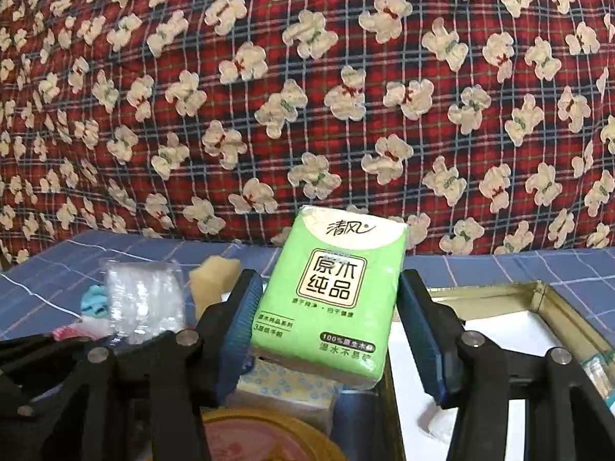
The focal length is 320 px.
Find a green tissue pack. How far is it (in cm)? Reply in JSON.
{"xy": [332, 293], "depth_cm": 10.6}
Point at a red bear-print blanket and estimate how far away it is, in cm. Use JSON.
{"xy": [324, 46], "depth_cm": 40.4}
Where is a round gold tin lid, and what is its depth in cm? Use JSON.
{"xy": [267, 458], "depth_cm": 11.7}
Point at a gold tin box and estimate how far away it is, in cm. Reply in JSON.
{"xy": [562, 324], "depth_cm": 23.4}
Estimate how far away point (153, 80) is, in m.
0.437
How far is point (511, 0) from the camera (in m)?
0.369
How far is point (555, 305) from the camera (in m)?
0.251
